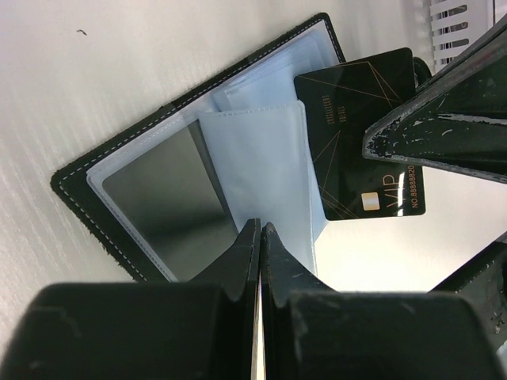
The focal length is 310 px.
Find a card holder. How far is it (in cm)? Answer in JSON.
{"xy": [259, 153], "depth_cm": 14.5}
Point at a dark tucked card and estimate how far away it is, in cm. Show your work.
Location: (345, 96)
Endpoints: (352, 61), (366, 217)
Size in the image = sqrt((366 - 352)**2 + (217 - 61)**2) = 157 px
Actual size ~ 8.1 cm
Depth = focal length * actual size / size in the image = 310 * 8.1 / 157 = 16.0 cm
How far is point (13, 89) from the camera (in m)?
0.11
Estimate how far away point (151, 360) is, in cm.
2.9
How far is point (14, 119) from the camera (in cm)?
11.1
